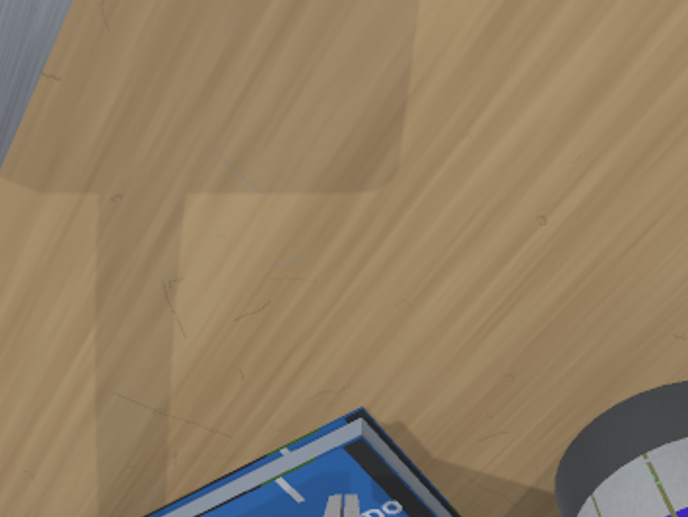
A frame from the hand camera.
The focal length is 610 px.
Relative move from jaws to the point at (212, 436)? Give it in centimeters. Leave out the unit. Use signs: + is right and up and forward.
-3.3, 0.2, 1.8
